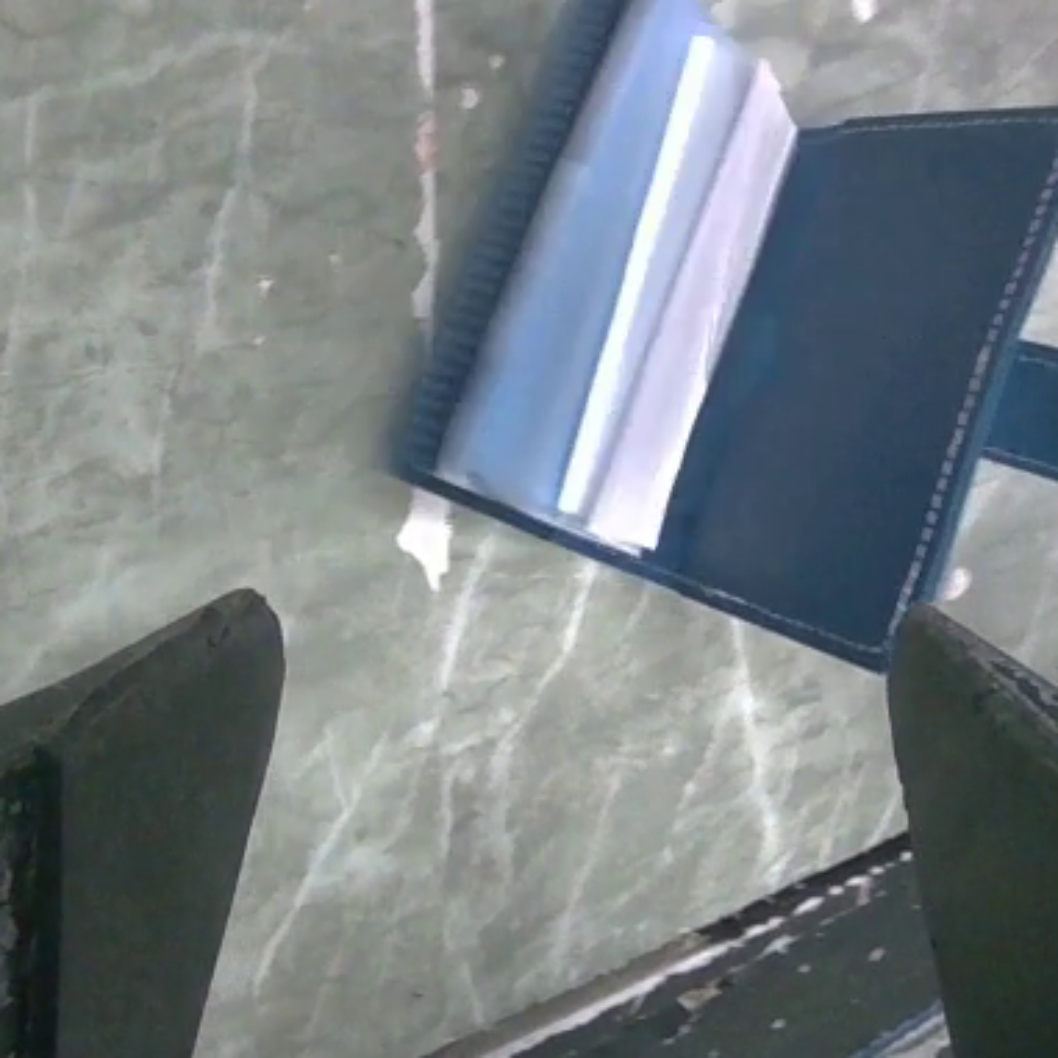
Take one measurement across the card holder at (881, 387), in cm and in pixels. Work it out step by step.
Physical span ≈ 9.7 cm
Edges: (781, 631), (997, 111)
Span in pixels = √((997 - 781)² + (631 - 111)²) = 563 px
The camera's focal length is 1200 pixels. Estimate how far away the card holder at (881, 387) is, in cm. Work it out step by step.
Distance from the camera = focal length × physical span / span in pixels = 1200 × 9.7 / 563 = 20.7 cm
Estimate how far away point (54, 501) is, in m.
0.18
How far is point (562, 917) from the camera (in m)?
0.27
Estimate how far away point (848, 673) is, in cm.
32.1
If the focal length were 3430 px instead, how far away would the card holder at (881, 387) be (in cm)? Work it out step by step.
Distance from the camera = focal length × physical span / span in pixels = 3430 × 9.7 / 563 = 59.1 cm
